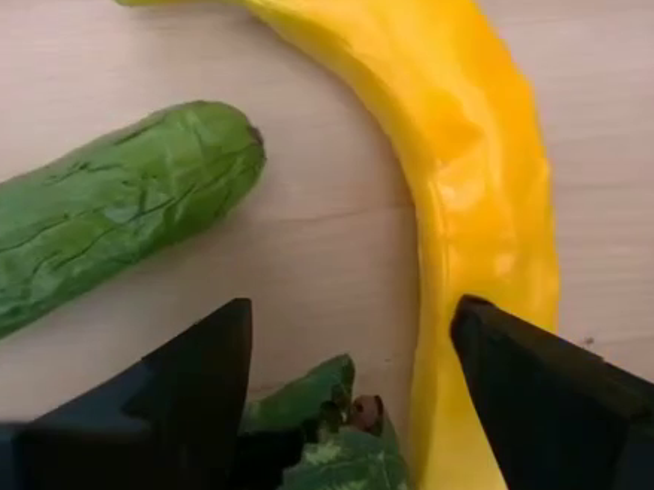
In the photo, the banana near 470,191 is found to the right of the gripper.
The along-axis distance from the fingertips to the banana near 470,191 works out to 0.01 m.
